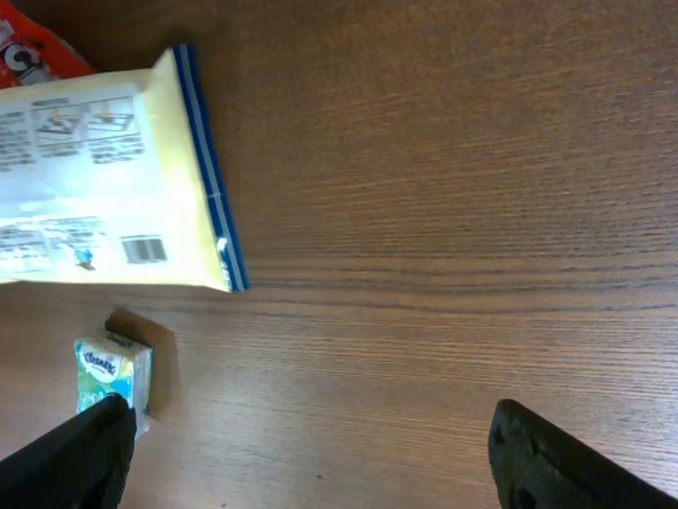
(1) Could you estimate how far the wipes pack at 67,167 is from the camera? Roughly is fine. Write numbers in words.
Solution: Twenty-six centimetres
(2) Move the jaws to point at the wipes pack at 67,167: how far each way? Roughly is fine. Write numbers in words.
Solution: Fourteen centimetres left; one centimetre up
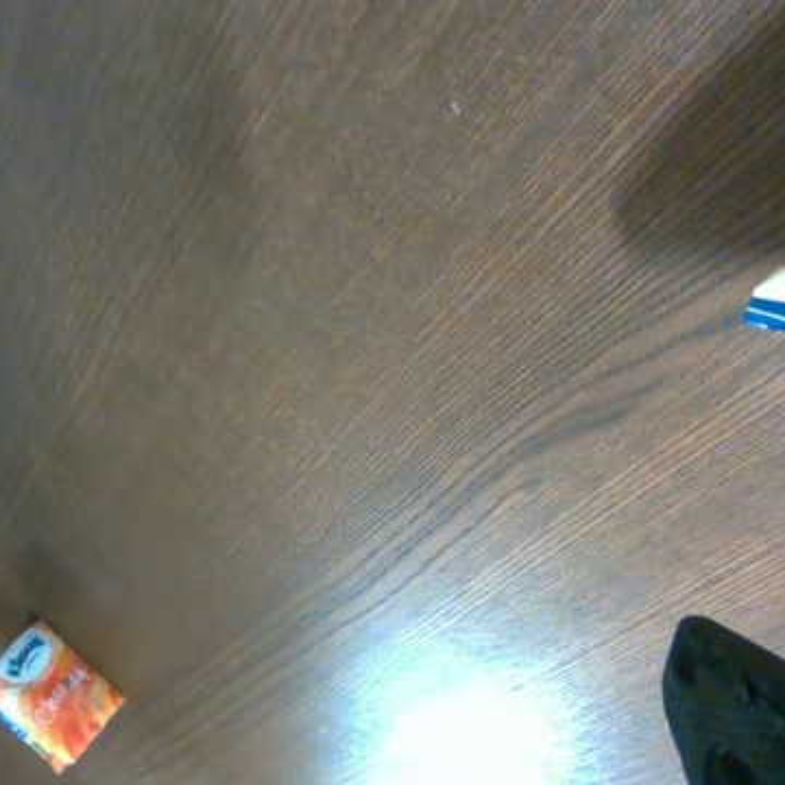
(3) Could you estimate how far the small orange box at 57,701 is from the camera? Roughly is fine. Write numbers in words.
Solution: Forty-three centimetres
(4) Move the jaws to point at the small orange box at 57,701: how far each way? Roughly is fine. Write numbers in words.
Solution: Seventeen centimetres left; twenty-eight centimetres down
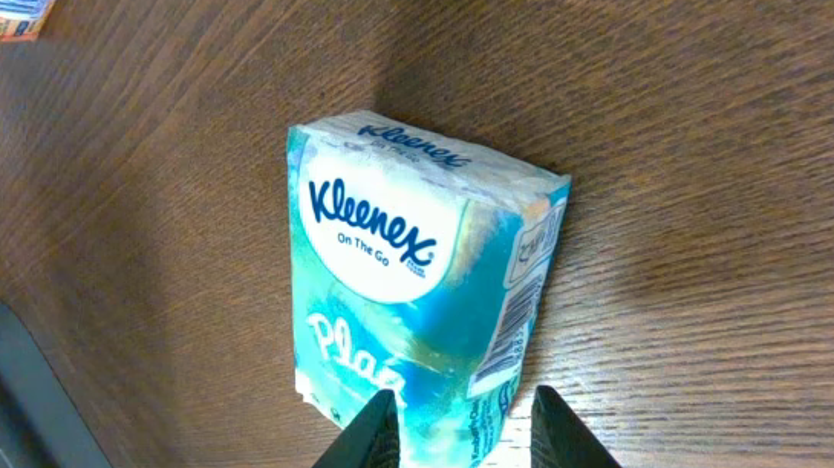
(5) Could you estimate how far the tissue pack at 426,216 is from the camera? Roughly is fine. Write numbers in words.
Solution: Eight centimetres
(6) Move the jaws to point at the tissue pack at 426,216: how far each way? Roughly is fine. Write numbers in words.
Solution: One centimetre left; four centimetres up
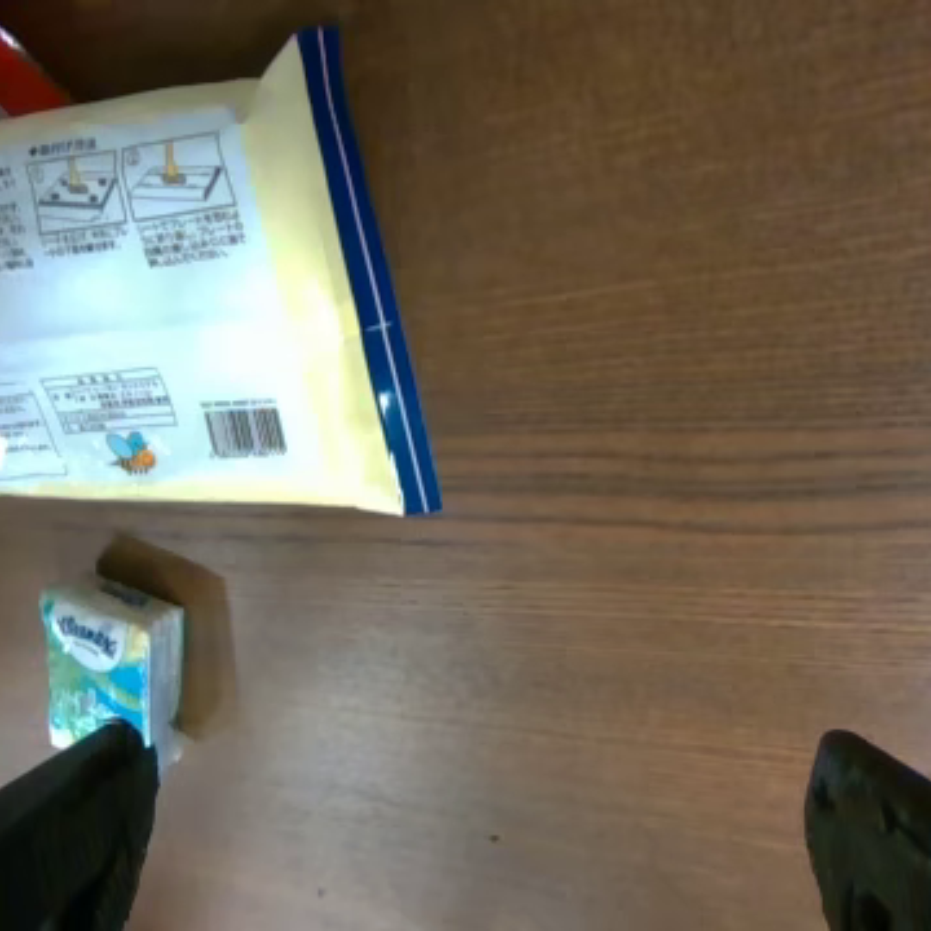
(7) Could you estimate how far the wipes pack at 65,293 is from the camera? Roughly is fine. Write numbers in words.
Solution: Twenty-four centimetres
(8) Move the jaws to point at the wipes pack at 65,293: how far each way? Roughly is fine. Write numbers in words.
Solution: Twelve centimetres left; two centimetres up
